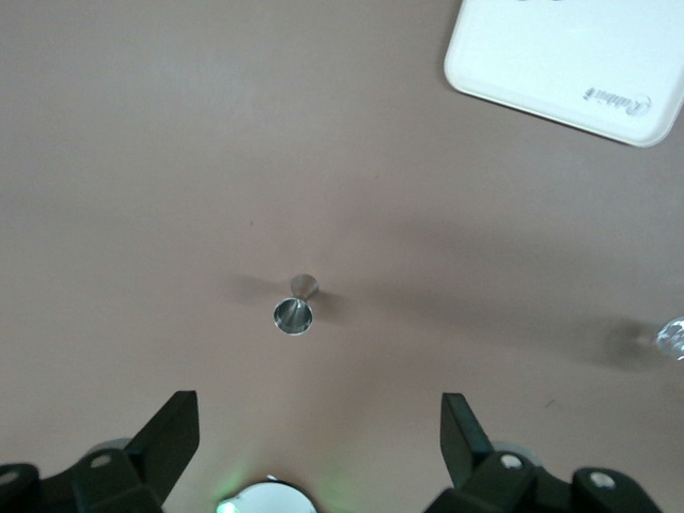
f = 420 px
Query: How far forward until the jaws are level with the metal jigger at (293, 314) (cm)?
Result: Roughly 34.3cm.
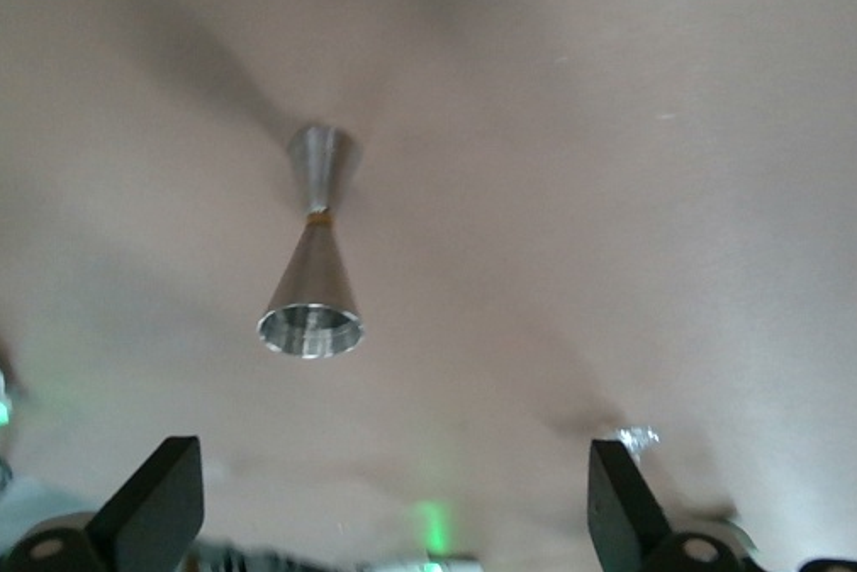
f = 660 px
Query: How far forward until the jaws are level with the metal jigger at (313, 319) (cm)?
Result: Roughly 14.7cm.
